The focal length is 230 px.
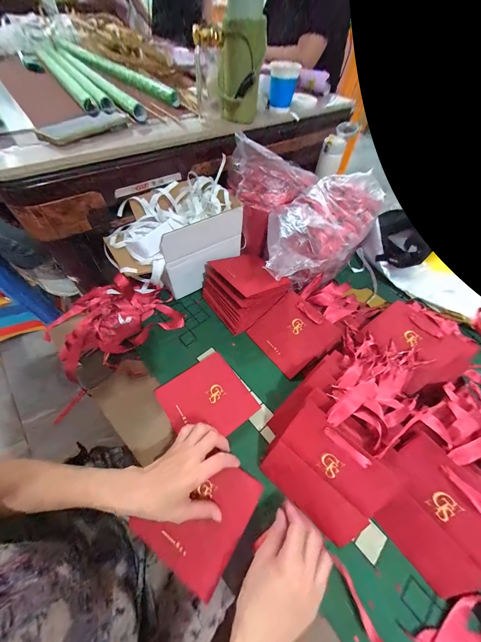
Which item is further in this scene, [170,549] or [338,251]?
[338,251]

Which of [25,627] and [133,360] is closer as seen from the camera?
[25,627]

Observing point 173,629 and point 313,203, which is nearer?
point 173,629

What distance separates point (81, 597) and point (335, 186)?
77.7 centimetres

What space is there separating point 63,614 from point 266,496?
0.785ft

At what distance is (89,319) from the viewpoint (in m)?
0.48

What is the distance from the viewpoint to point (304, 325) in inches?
18.55

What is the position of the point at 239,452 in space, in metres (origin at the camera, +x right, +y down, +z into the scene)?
(-0.001, 0.218, 0.376)

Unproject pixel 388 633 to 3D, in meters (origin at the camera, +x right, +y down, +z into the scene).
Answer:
(0.173, 0.363, 0.263)

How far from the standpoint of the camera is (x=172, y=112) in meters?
0.59

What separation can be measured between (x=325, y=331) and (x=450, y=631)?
1.312 ft

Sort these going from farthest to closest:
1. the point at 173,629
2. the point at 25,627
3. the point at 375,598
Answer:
the point at 173,629
the point at 375,598
the point at 25,627

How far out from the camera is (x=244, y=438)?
38.9 cm

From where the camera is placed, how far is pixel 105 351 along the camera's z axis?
462mm

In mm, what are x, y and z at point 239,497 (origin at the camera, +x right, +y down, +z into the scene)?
(-1, 253, 325)

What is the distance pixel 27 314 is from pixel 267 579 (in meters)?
1.08

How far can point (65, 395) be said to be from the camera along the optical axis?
2.950ft

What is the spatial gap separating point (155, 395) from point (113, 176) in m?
0.43

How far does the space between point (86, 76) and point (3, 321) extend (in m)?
0.84

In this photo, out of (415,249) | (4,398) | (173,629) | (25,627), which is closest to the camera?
(25,627)

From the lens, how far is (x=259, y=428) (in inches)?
15.56

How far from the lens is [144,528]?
0.30 meters

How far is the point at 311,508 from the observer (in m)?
0.31
